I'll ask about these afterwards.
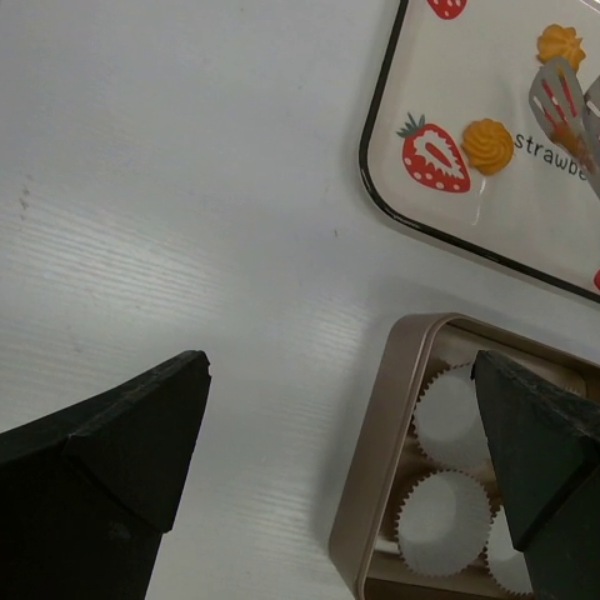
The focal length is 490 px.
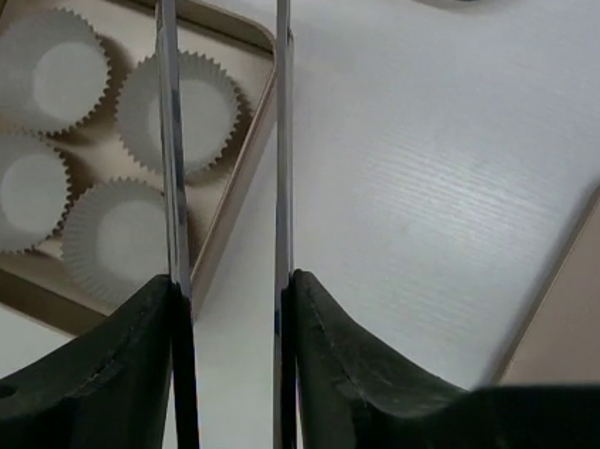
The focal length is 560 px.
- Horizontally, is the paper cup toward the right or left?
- left
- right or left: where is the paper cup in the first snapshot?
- right
